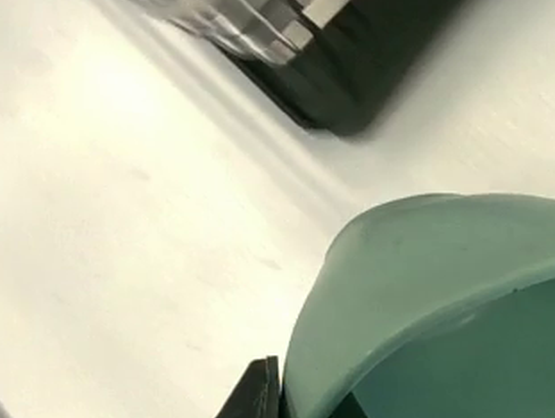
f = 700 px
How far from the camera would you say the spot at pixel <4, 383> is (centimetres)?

37.4

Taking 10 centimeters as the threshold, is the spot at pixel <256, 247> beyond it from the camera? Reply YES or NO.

YES

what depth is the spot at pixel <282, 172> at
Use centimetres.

32.9

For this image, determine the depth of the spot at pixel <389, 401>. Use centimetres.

15.1

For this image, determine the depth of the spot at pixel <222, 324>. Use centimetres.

33.1

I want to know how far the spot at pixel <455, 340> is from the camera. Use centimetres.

15.8

